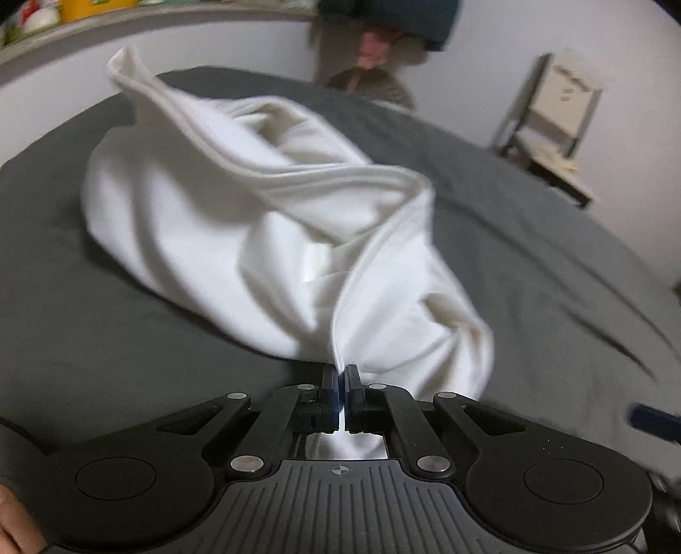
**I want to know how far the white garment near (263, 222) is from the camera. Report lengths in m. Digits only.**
0.17

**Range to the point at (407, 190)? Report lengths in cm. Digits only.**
19

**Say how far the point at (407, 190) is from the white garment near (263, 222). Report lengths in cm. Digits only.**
9

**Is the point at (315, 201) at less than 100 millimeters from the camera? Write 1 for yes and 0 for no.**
0

